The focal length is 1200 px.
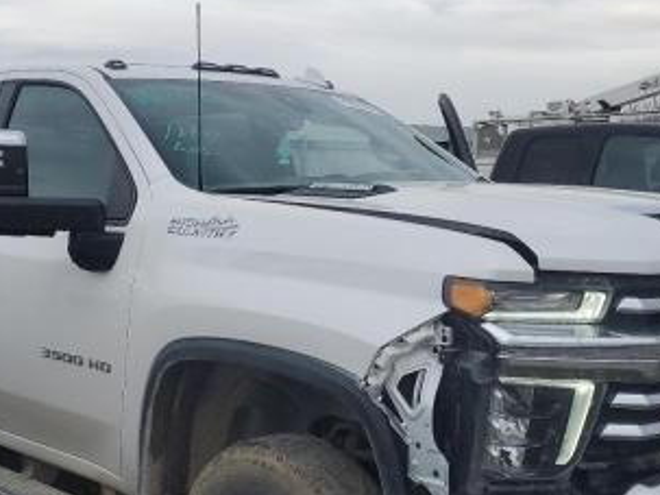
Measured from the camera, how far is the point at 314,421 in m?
3.61

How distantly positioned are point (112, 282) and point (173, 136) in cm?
58

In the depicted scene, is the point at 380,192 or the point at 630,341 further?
the point at 380,192

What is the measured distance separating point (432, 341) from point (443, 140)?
10.7 feet

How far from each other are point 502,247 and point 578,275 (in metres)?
0.19

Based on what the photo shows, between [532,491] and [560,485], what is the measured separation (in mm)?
69

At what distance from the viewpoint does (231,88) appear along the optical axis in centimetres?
462

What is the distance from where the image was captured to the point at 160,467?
3812 mm

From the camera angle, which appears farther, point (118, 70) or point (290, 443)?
point (118, 70)

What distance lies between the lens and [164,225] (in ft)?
12.4

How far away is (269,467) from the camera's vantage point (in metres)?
3.29

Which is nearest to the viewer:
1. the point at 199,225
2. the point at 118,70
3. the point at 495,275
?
the point at 495,275

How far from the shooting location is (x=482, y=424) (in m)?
2.84

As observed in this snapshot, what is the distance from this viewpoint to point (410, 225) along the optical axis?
316 centimetres

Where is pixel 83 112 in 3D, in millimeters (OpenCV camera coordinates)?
(-898, -492, 4343)

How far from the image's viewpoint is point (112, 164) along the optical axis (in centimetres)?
412

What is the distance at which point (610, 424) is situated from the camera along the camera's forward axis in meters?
2.95

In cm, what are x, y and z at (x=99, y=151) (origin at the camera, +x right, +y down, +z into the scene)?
(-82, -34, 423)

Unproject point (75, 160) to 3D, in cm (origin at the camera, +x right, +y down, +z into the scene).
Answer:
(-93, -32, 434)

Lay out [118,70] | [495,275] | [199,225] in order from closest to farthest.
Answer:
[495,275] → [199,225] → [118,70]

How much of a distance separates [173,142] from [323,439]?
47.5 inches

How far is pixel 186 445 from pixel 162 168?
2.99 feet
